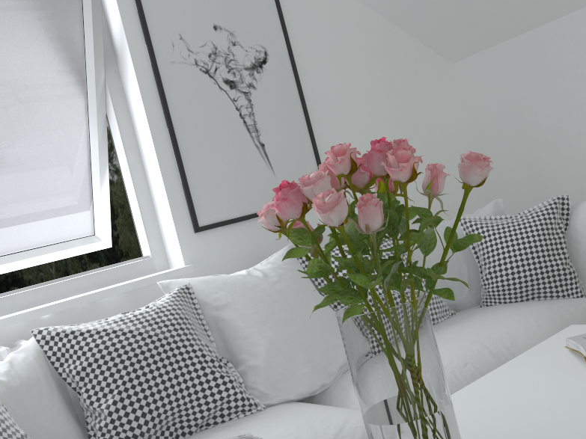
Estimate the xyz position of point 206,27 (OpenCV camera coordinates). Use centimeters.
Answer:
(-37, -83, 285)

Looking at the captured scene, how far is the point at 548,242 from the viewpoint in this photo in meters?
2.57

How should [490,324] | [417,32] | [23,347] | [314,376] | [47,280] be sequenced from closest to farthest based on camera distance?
[23,347]
[314,376]
[490,324]
[417,32]
[47,280]

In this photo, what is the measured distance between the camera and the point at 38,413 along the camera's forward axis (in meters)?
1.84

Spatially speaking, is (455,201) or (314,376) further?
(455,201)

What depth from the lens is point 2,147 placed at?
2601 millimetres

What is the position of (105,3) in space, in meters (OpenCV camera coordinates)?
(-0.77, -0.88, 2.72)

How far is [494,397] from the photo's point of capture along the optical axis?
4.75 feet

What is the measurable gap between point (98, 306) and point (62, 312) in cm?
13

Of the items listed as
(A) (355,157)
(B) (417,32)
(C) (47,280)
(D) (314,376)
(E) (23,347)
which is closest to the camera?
(A) (355,157)

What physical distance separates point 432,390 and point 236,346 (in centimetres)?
114

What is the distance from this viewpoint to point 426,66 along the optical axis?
3656 mm

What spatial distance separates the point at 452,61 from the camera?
148 inches

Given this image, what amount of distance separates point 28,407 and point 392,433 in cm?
114

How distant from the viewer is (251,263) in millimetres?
2827

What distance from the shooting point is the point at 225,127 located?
2.84 m

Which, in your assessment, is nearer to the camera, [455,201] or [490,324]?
[490,324]

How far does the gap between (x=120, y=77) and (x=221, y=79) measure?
1.37 ft

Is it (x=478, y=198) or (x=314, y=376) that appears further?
(x=478, y=198)

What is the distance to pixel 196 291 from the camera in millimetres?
2273

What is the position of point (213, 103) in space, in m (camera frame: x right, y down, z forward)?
(-0.34, -0.49, 2.82)

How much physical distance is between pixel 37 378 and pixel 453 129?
262 centimetres

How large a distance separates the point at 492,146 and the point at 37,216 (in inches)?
94.1
